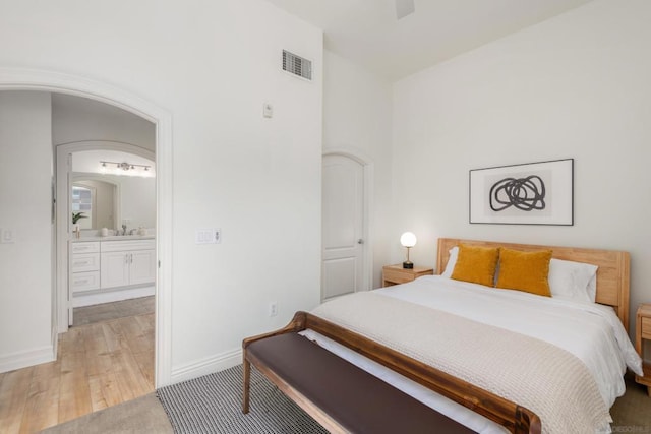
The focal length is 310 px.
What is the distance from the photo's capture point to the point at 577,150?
9.48 ft

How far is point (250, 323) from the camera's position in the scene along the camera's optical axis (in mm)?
2795

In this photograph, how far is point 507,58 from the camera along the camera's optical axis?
333cm

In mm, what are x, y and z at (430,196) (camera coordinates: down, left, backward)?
(-267, -1380, -4035)

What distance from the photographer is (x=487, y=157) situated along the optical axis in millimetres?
3502

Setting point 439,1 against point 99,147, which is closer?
point 439,1

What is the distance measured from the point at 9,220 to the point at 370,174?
3.71 m

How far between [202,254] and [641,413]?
333 centimetres

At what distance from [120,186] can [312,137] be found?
4099mm

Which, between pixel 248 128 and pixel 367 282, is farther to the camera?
pixel 367 282

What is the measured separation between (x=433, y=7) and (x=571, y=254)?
261cm

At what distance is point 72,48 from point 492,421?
3.06m

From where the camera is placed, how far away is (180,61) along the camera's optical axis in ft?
7.84

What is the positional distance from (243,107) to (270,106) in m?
0.27

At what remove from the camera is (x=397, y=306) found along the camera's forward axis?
229 centimetres

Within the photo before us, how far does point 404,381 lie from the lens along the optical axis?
1.60m

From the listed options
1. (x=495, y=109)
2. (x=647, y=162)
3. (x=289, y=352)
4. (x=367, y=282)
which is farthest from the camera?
(x=367, y=282)

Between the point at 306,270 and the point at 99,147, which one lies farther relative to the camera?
the point at 99,147

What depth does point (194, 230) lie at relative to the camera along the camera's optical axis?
8.05 feet

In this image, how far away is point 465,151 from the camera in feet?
12.1

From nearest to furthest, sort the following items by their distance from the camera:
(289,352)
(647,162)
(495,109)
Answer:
(289,352), (647,162), (495,109)

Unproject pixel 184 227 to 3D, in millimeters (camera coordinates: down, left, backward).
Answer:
(80, 1102, -2408)

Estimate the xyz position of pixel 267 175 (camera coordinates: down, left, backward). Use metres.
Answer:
(-0.39, 0.55, -2.87)
